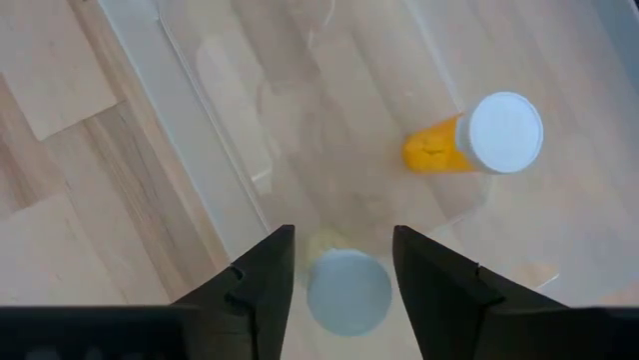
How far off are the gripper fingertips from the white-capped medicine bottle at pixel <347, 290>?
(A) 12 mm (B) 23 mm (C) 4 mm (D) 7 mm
B
